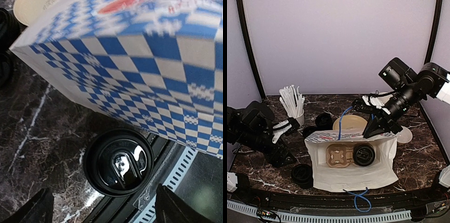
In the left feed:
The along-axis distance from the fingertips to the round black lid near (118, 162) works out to 7.2 cm.
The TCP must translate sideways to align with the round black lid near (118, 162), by 1.7 cm to the right.
